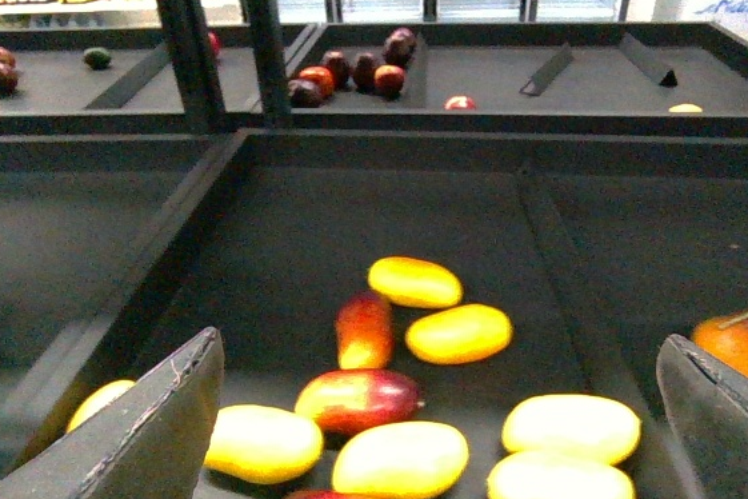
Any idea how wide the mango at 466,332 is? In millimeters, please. Just about 62 millimeters.
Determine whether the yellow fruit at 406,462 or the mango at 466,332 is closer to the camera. The yellow fruit, I think.
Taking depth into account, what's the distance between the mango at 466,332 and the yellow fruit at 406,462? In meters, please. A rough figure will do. It comes to 0.18 meters.
